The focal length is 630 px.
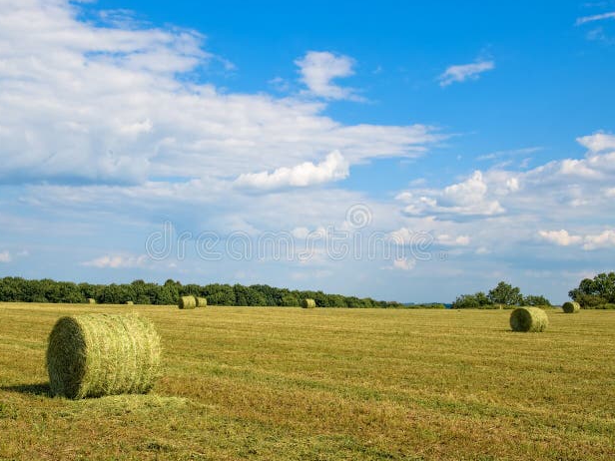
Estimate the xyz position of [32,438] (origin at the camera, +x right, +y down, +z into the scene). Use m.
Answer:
(-4.02, 3.04, 9.12)

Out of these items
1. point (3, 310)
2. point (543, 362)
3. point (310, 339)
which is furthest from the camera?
point (3, 310)

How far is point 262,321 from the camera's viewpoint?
1447 inches

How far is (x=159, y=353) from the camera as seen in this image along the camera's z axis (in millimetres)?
12770

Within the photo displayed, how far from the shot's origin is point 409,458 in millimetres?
8376

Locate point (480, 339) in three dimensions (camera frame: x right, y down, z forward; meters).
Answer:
(7.14, 4.52, 26.10)

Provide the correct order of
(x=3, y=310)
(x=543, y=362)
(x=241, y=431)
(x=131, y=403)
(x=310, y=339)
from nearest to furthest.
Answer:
1. (x=241, y=431)
2. (x=131, y=403)
3. (x=543, y=362)
4. (x=310, y=339)
5. (x=3, y=310)

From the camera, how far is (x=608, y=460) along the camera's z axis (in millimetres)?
8517

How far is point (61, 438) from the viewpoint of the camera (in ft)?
30.1

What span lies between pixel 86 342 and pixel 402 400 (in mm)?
6273

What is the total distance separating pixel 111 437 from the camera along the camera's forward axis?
9.25 metres

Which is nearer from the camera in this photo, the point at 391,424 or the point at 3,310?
the point at 391,424

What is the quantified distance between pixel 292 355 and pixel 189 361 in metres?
3.25

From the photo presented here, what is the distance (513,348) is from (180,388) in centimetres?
1374

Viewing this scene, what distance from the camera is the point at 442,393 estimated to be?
13.1m

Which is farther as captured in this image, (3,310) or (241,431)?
(3,310)

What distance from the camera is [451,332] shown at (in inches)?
1166

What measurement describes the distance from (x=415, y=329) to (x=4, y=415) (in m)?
23.6

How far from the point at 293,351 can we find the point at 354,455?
11.8 metres

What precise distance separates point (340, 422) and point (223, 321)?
1033 inches

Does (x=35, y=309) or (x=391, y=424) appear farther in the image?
(x=35, y=309)

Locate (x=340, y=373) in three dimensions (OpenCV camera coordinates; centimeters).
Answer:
(83, 355, 1559)

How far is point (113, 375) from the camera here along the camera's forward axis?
40.5ft
